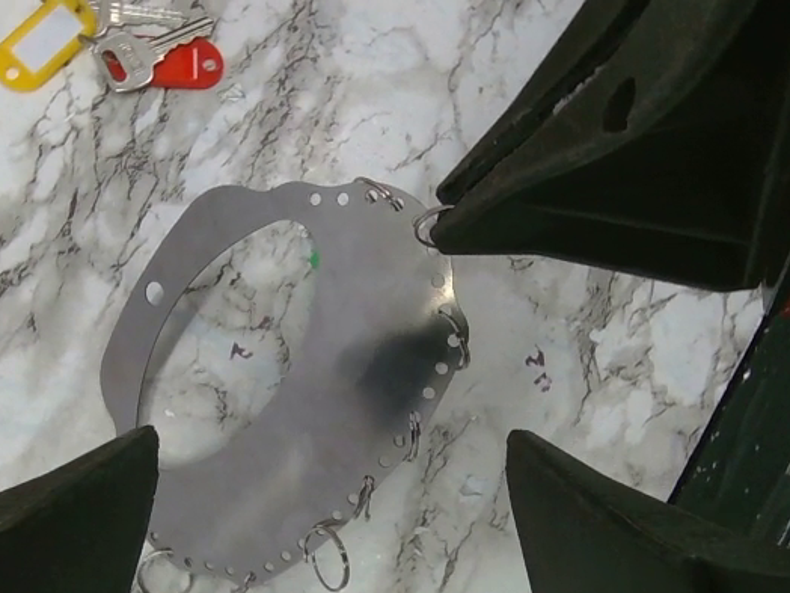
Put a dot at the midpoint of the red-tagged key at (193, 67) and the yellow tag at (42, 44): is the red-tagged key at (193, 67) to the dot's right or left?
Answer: Right
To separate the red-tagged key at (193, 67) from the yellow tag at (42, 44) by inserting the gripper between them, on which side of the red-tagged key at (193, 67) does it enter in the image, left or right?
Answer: Left
